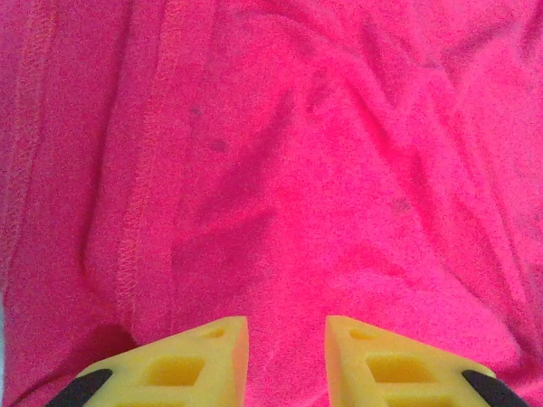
In this image, the depth of the surface at column 408, row 344 is roughly 0.07 m.
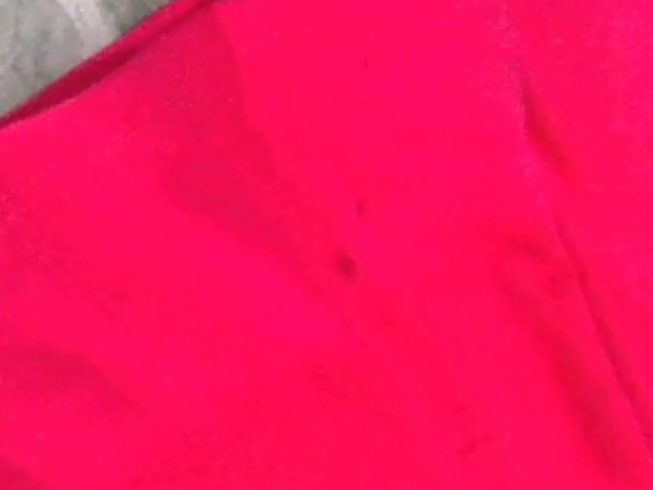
In this image, the depth of the surface at column 216, row 434 is roughly 0.23 m.
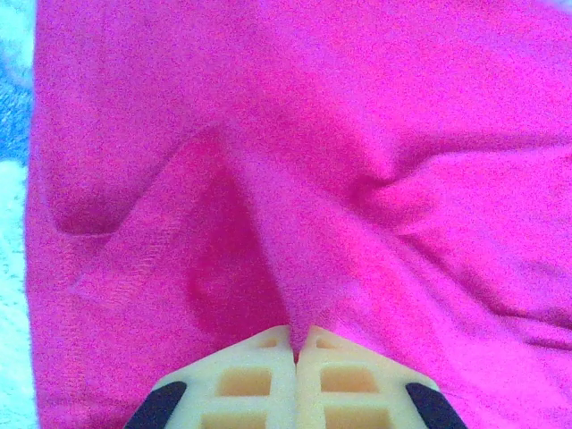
In this image, the depth of the surface at column 170, row 239 is roughly 0.16 m.
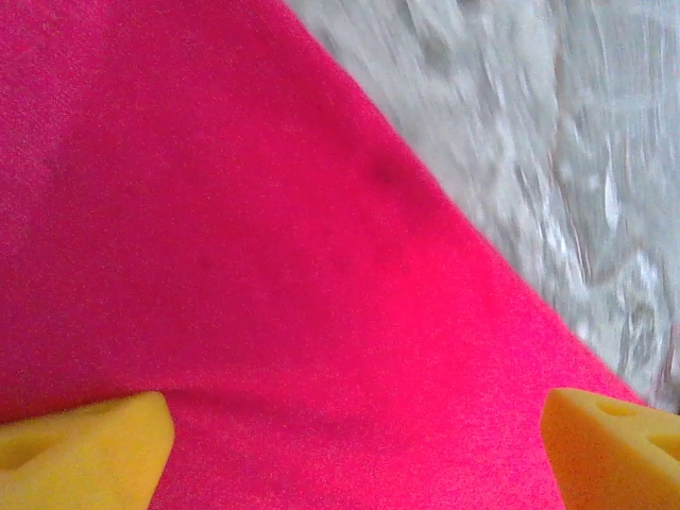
In this image, the depth of the surface at column 394, row 264 is roughly 0.13 m.
